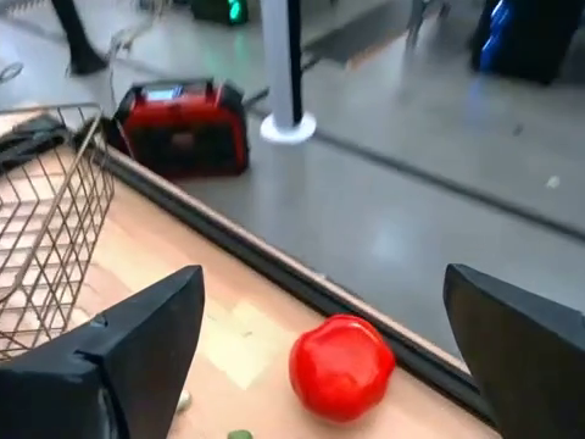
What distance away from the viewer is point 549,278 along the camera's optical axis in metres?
1.347

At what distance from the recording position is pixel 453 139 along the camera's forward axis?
6.277 feet

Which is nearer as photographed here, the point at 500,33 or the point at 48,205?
the point at 48,205

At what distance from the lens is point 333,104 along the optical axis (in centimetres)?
220.2

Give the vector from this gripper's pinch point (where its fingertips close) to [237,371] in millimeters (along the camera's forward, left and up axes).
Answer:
(245, 58, -118)

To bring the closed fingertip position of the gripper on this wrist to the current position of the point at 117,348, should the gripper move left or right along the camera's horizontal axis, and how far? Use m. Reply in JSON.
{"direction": "left", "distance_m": 0.037}

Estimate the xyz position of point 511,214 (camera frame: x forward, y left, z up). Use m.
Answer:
(1.557, -0.853, 0.022)

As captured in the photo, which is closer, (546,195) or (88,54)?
(546,195)

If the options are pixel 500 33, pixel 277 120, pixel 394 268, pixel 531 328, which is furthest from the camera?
pixel 500 33

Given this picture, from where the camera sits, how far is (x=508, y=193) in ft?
5.360

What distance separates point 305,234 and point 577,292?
93.1cm

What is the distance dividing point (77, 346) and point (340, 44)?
298.4 centimetres

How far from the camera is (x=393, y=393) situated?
33.5cm

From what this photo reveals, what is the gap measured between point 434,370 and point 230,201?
56.23 inches

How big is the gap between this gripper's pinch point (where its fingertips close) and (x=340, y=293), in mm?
293

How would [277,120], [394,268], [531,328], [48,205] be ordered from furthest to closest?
[277,120], [394,268], [48,205], [531,328]

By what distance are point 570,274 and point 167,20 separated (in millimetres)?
3399

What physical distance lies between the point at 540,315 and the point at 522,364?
11 millimetres

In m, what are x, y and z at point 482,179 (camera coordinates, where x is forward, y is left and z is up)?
(1.701, -0.807, 0.169)

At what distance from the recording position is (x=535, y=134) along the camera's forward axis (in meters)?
1.901

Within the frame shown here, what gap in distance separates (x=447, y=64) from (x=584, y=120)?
833mm

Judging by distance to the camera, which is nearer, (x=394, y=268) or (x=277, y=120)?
(x=394, y=268)

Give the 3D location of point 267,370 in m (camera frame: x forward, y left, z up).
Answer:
(0.354, 0.023, -0.135)

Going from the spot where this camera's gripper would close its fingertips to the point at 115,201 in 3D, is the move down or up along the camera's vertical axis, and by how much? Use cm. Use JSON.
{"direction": "up", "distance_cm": 4.2}

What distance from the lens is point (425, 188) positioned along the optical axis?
1.684 metres

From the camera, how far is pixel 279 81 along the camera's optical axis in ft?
6.028

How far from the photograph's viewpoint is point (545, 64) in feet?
7.187
